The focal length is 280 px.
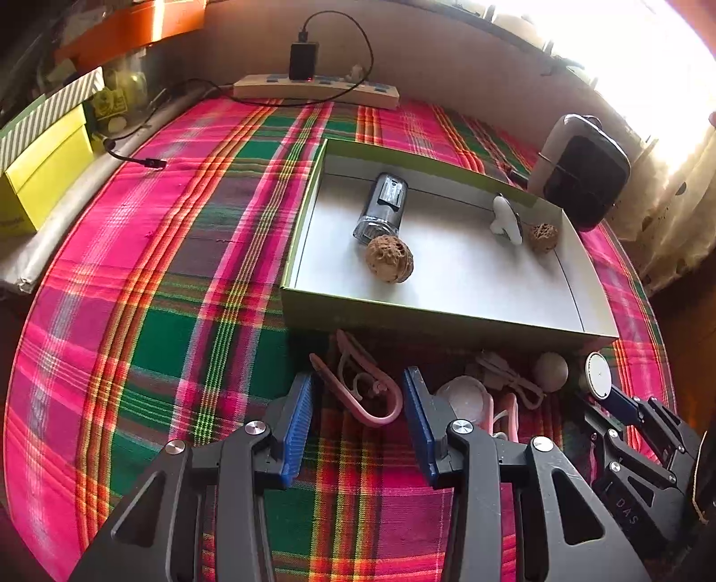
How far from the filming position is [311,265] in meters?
0.163

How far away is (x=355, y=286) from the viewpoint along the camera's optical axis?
0.161 meters

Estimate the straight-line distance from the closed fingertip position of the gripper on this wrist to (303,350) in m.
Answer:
0.031

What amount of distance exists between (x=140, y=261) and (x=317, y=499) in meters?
0.183

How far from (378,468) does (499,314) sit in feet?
0.415

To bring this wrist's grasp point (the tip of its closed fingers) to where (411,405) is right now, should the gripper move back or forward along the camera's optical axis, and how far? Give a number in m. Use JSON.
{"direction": "back", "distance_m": 0.033}

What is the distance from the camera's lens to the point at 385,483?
111mm

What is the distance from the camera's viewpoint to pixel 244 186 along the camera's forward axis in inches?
7.73

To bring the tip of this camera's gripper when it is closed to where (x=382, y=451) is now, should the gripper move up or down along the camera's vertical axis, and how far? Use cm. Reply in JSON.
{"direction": "down", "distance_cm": 3.6}

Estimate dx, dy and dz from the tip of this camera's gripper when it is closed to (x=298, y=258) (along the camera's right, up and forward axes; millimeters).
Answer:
(-33, 61, 23)

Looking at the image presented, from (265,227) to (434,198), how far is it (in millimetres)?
144

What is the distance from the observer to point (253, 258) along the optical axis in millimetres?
162

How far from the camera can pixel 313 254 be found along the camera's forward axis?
0.168 metres

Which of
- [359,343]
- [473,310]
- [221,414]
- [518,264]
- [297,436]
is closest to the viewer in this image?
[297,436]

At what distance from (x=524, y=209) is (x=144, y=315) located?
32.3 cm

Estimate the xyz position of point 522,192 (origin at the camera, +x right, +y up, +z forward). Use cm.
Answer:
(15.3, 10.5, 20.9)

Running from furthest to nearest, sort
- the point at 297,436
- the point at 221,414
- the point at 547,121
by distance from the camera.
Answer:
the point at 547,121
the point at 221,414
the point at 297,436

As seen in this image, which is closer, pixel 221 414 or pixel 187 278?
pixel 221 414

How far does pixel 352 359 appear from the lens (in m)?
0.138

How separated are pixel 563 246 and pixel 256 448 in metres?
0.292

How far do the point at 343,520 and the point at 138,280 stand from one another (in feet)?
0.603

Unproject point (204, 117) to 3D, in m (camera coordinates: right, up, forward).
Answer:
(-0.207, 0.252, 0.265)

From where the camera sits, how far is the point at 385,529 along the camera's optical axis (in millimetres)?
98

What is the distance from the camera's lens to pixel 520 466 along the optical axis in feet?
0.202

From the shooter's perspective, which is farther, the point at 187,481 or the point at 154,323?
the point at 154,323

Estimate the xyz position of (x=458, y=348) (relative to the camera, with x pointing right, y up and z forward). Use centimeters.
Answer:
(5.8, -2.5, 15.2)

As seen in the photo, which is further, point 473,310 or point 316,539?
point 473,310
